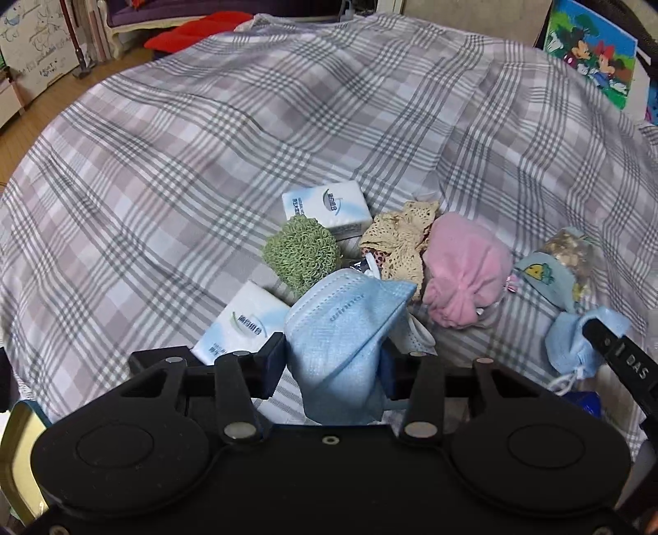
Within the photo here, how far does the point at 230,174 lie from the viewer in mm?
320

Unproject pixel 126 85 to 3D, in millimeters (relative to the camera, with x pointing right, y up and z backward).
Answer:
(-357, 318, -371)

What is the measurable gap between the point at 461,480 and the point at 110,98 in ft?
1.975

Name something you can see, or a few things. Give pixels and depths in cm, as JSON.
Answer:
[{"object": "blue face mask", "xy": [345, 329], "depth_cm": 12.5}]

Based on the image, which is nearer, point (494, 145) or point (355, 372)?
point (355, 372)

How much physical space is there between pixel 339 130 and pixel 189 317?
10.94 inches

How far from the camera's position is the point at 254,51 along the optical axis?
1.304ft

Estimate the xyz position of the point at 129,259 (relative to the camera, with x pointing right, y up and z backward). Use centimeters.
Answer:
(-21.1, 1.1, -26.9)

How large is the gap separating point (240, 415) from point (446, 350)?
207 mm

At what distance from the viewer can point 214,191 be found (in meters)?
0.308

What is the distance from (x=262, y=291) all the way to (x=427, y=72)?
1.323 feet

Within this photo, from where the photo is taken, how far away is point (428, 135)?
0.365 metres

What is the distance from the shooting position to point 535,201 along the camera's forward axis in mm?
336

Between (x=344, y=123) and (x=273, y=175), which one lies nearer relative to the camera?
(x=273, y=175)

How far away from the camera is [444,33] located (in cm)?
49.0

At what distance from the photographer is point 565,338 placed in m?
0.183

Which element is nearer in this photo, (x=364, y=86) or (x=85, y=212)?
(x=85, y=212)

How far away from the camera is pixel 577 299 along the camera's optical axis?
22.5cm
